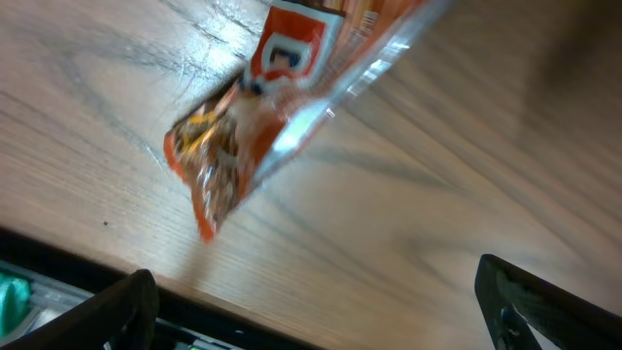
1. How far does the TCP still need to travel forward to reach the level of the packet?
2.0 in.
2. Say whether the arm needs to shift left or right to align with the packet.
Right.
